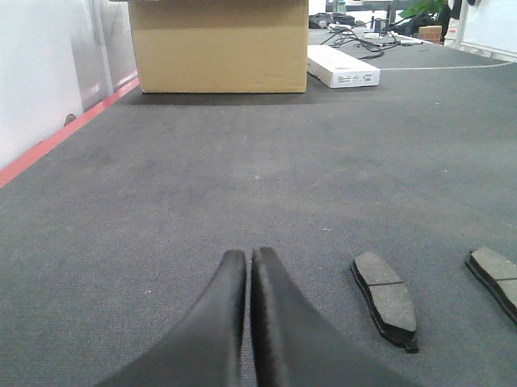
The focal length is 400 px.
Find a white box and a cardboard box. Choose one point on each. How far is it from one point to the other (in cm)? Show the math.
White box: at (334, 68), depth ≈ 113.8 cm
Cardboard box: at (199, 46), depth ≈ 103.1 cm
Gap in the image plane ≈ 37.2 cm
Depth gap = 113.8 − 103.1 = 10.7 cm
Total distance = √(gap in the image plane² + depth gap²) = √(37.2² + 10.7²) = 38.7 cm
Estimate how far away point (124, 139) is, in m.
0.763
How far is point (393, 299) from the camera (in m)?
0.331
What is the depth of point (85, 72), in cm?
100.2
